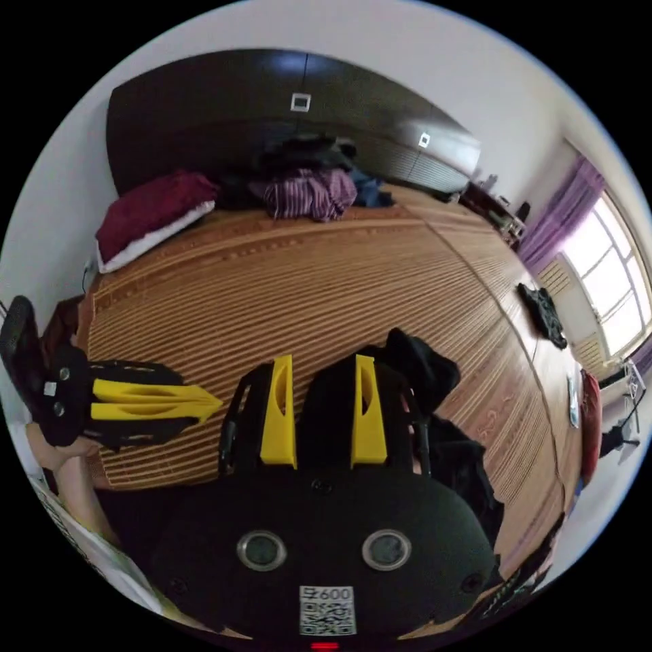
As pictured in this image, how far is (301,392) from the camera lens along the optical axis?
30.1cm

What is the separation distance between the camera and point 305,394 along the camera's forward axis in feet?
0.983
